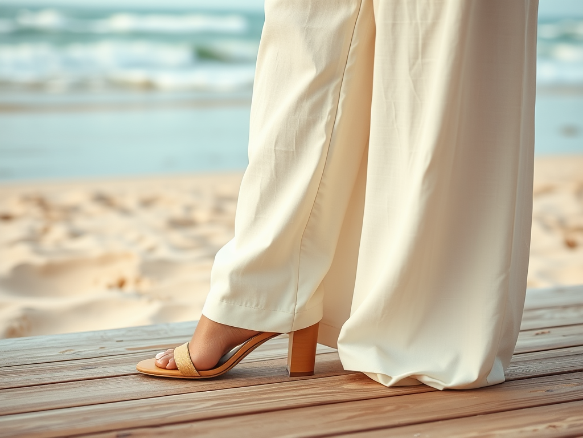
What's the distance to the tan sandal at (237, 353) from the camera position?
[A] 45.7 inches
[B] 72.1 inches
[A] 45.7 inches
what's the real distance the tan sandal at (237, 353) to the wooden block heel at (302, 351)
[A] 3.3 inches
[B] 1.6 inches
[A] 3.3 inches
Camera distance of the spot at pixel (336, 92)?
[A] 26.1 inches
[B] 43.8 inches
[C] 15.6 inches
[D] 73.5 inches
[B] 43.8 inches
Where along the depth axis is the wooden block heel at (302, 351), counting from the camera?
[A] 207.0 inches
[B] 46.3 inches
[C] 21.9 inches
[D] 97.9 inches
[B] 46.3 inches
